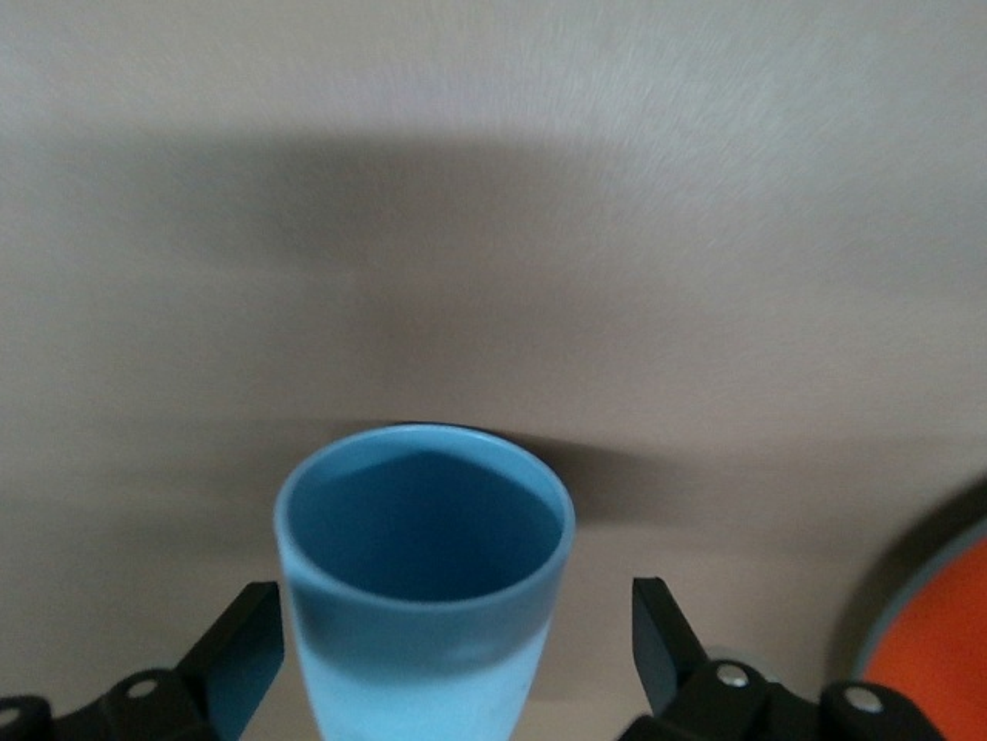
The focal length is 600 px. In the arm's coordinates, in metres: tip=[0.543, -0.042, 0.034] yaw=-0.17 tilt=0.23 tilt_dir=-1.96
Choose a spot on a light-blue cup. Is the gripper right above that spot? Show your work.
Light-blue cup: pixel (426, 533)
Spot straight below the gripper: (457, 590)
Error right in the image ≈ -0.014 m
Error up in the image ≈ -0.002 m
Image right, in the arm's axes = (cos(yaw), sin(yaw)) = (cos(-0.17), sin(-0.17)) = (0.986, -0.169)
Image up, in the arm's axes = (-sin(yaw), cos(yaw)) = (0.169, 0.986)
Move = error right × image right + error up × image up = -0.014 × (0.986, -0.169) + (-0.002) × (0.169, 0.986) = (-0.014, 0.000) m
Target = tip + move = (0.543, -0.042) + (-0.014, 0.000) = (0.529, -0.042) m
Length of the move = √((-0.014)² + 0.000²) = 0.014 m
Lined up (within 0.02 m)? 0.014 < 0.02, so yes
